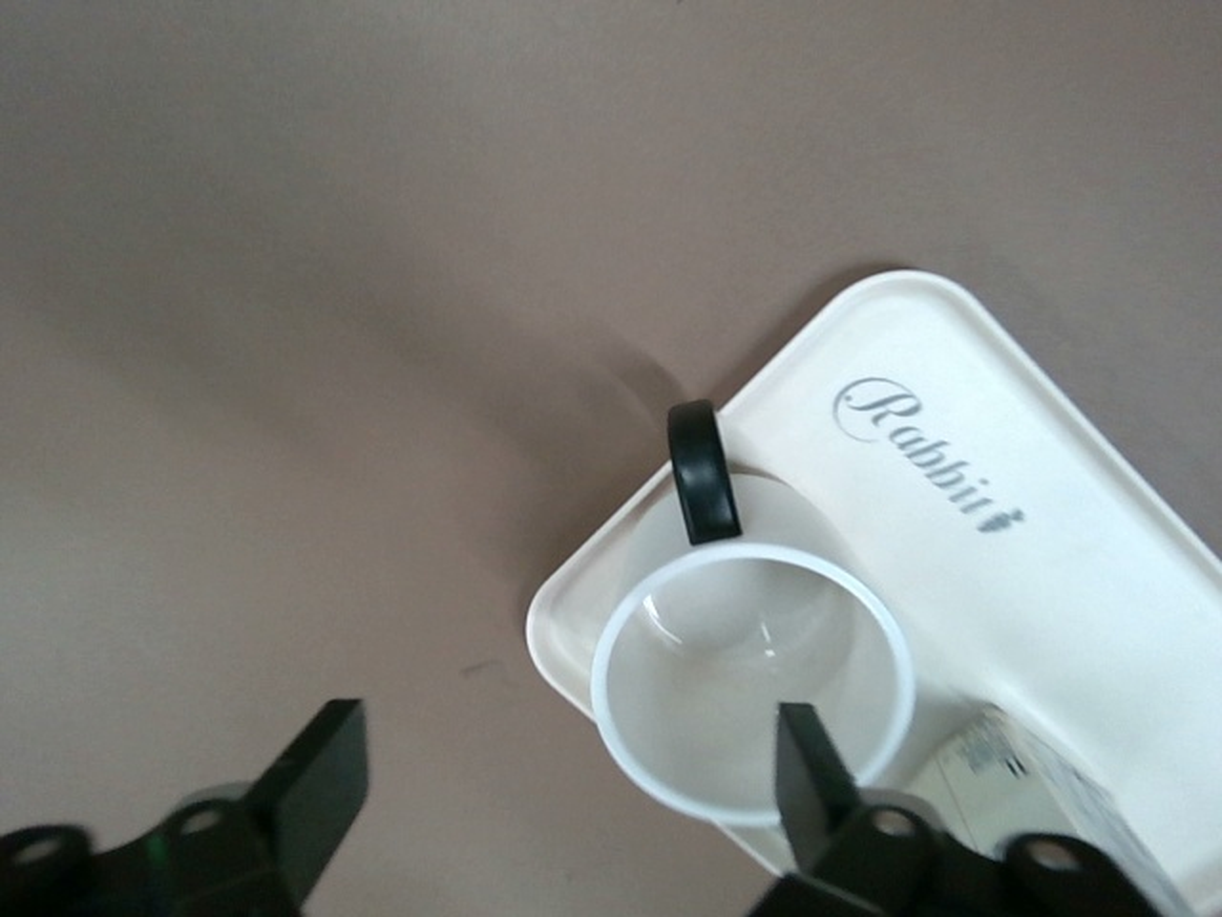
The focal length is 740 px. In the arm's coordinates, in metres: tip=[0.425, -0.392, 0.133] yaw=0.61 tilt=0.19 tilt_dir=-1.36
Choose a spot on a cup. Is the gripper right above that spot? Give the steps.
Cup: pixel (751, 696)
Where the gripper would land: (595, 631)
Gap right in the image: about 0.054 m
Gap up in the image: about -0.061 m
Image right, in the arm's axes = (cos(yaw), sin(yaw)) = (cos(0.61), sin(0.61)) = (0.820, 0.573)
Image up, in the arm's axes = (-sin(yaw), cos(yaw)) = (-0.573, 0.820)
Move = gap right * image right + gap up * image up = 0.054 * (0.820, 0.573) + (-0.061) * (-0.573, 0.820) = (0.079, -0.019) m
Goal = tip + move = (0.425, -0.392) + (0.079, -0.019) = (0.504, -0.411) m
Distance to move = sqrt(0.079^2 + (-0.019)^2) = 0.081 m
Lined up (within 0.02 m)? 0.081 >= 0.02, so no
